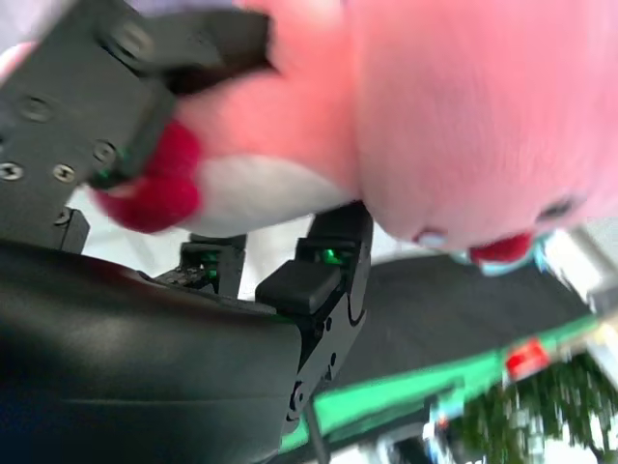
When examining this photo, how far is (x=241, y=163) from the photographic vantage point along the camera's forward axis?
86mm

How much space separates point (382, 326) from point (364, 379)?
11.4cm

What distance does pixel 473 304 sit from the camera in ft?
2.75

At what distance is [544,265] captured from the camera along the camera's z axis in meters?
0.91

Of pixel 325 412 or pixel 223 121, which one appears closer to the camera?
pixel 223 121

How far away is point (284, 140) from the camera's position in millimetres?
86

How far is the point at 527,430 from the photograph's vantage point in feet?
12.84

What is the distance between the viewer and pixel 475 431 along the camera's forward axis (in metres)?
3.87

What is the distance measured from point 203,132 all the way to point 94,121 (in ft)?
0.08

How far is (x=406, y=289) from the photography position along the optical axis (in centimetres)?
83.0

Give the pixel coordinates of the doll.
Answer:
(463, 116)

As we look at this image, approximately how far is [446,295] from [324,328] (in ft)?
2.60

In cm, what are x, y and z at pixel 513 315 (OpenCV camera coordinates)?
(44.9, 18.0, 84.3)

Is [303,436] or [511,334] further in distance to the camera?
[511,334]

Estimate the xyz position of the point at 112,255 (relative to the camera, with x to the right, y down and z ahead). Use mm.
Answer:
(-165, 17, 313)

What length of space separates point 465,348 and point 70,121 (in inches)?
33.85

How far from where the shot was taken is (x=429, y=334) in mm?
794

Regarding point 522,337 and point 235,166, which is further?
point 522,337
